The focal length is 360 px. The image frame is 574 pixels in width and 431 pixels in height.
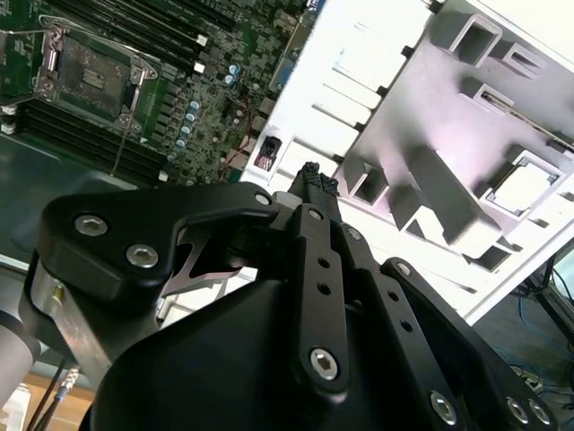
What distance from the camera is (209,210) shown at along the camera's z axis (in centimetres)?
9.7

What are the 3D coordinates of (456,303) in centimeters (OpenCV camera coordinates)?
(23.3, 12.2, 48.2)

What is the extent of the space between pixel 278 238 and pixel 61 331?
61 mm

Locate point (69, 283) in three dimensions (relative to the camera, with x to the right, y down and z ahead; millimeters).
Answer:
(-44, 14, 72)

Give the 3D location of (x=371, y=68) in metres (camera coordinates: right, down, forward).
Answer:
(0.080, -0.134, 0.328)

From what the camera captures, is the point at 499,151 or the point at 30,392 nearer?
the point at 499,151

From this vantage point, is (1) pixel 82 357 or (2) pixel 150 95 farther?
(2) pixel 150 95

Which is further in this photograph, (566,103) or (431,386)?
(566,103)

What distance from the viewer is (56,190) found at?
320 mm

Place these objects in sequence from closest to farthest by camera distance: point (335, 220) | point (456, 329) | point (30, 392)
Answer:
point (456, 329)
point (335, 220)
point (30, 392)

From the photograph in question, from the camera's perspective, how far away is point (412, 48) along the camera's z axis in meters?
0.32

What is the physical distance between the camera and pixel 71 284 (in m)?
0.07

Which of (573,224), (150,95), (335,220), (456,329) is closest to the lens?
(456,329)

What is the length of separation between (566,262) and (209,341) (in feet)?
5.37

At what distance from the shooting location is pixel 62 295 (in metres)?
0.07

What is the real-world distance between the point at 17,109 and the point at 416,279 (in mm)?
378

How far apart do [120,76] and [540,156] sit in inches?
16.36

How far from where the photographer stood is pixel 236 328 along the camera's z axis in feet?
0.23

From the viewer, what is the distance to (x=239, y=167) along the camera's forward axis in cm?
32.7

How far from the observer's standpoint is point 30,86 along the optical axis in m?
0.33

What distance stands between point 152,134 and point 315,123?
0.521ft

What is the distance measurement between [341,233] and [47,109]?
341 millimetres

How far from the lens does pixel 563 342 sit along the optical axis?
171.6 centimetres
